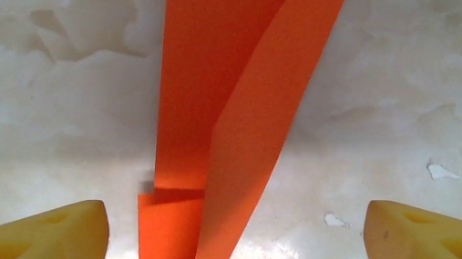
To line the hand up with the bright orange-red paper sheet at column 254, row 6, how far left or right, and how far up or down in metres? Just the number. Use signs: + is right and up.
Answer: [0.007, 0.040]
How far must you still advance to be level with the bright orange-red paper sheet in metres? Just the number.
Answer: 0.066
